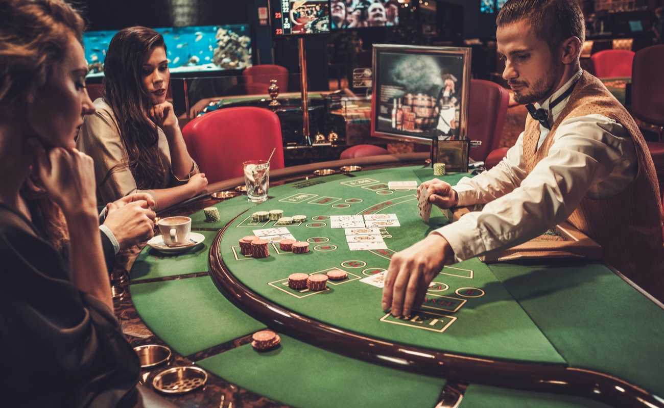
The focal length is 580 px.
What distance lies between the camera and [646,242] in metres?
1.86

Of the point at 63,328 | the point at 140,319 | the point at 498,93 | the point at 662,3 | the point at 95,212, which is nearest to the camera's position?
the point at 63,328

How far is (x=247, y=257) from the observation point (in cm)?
173

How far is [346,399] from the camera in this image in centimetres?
107

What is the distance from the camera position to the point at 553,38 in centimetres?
180

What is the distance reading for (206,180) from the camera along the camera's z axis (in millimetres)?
2688

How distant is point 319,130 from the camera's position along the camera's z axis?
4949mm

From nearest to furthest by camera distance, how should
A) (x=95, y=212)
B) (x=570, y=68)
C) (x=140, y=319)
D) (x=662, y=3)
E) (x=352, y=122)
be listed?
(x=95, y=212) < (x=140, y=319) < (x=570, y=68) < (x=352, y=122) < (x=662, y=3)

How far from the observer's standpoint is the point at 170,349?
4.19 feet

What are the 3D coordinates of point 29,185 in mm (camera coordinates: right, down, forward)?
(-563, -34, 1071)

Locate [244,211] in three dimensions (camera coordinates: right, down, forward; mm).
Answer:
(-339, 31, 2240)

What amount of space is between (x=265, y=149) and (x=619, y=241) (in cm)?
209

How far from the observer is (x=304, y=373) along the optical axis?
3.80 ft

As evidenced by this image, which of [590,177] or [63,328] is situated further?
[590,177]

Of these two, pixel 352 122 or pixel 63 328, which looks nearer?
pixel 63 328

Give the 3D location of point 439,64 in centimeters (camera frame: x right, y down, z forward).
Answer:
(59, -77, 317)

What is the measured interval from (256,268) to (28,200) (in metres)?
0.69

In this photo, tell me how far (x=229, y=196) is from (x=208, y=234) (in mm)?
530

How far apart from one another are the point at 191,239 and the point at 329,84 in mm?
7965

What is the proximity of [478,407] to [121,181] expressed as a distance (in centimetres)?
201

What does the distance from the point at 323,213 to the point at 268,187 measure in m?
0.60

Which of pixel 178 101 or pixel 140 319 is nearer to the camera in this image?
pixel 140 319

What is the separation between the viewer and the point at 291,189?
8.54 feet
